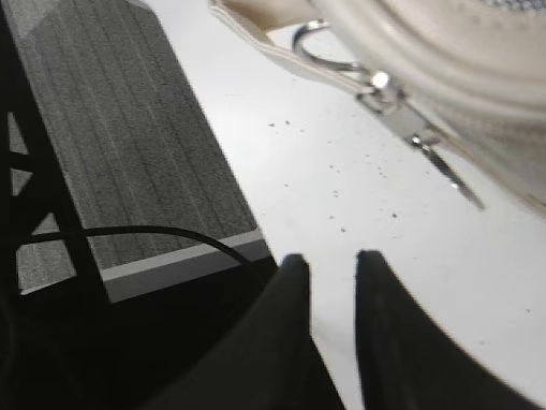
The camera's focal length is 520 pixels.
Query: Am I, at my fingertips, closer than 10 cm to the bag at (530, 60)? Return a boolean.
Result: True
